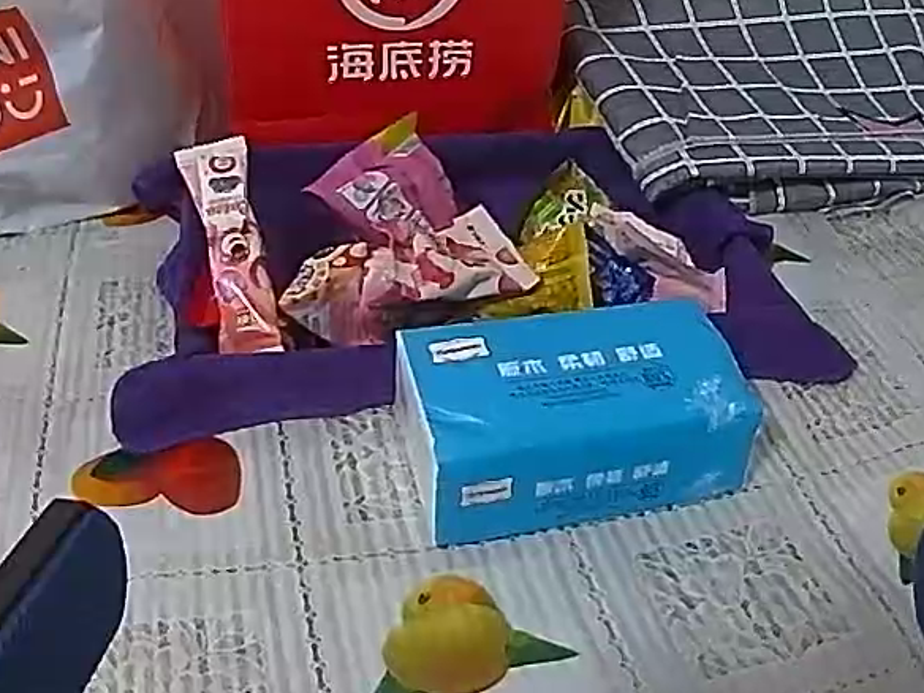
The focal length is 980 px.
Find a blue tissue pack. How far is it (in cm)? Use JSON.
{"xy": [576, 418], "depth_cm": 41.4}
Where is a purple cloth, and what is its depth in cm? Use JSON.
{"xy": [252, 386], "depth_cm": 46.1}
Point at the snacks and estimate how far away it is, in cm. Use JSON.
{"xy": [410, 252], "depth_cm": 50.4}
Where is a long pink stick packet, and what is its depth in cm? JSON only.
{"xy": [231, 244], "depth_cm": 47.7}
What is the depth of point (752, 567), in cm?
41.9
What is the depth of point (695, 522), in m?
0.443
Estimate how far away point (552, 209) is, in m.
0.584
